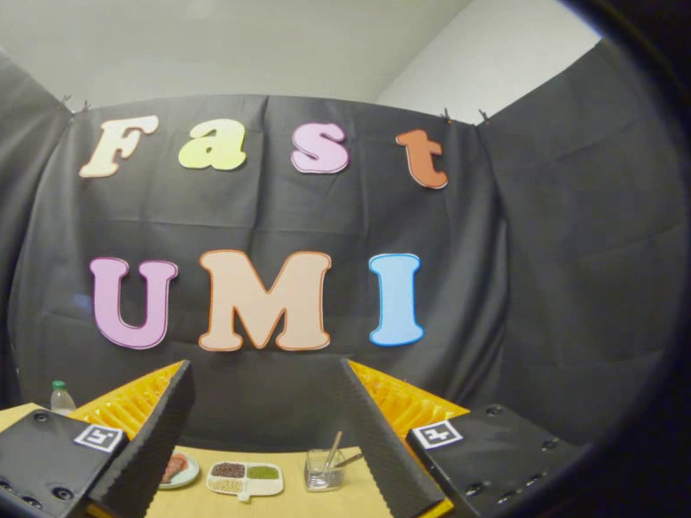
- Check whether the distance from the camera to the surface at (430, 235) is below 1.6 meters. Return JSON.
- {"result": true}
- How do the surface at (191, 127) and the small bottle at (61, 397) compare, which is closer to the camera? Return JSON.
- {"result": "small bottle at (61, 397)"}
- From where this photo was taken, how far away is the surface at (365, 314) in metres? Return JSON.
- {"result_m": 0.760}
